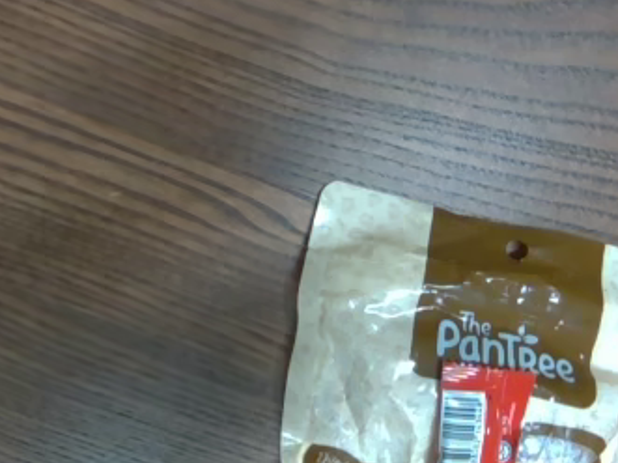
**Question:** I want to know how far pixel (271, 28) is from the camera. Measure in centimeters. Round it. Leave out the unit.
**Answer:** 23

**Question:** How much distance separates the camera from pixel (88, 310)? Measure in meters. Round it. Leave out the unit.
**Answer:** 0.23

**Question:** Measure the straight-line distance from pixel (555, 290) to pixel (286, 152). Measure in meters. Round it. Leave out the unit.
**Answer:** 0.11

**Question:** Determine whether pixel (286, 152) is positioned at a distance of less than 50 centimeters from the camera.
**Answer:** Yep

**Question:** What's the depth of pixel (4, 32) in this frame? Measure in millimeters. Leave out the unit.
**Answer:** 223

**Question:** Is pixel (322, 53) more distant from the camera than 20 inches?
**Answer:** Nope

